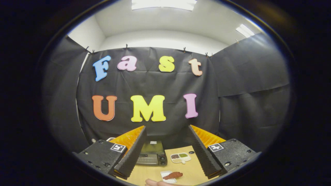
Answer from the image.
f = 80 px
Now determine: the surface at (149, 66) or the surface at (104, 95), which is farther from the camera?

the surface at (149, 66)

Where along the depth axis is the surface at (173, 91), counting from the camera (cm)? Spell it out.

ninety-nine centimetres

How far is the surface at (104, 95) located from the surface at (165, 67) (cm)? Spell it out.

eighty-seven centimetres

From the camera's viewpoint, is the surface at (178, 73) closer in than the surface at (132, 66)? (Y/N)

N

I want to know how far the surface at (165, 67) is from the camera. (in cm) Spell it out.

one hundred four centimetres

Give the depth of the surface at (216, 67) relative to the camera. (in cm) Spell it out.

one hundred ten centimetres

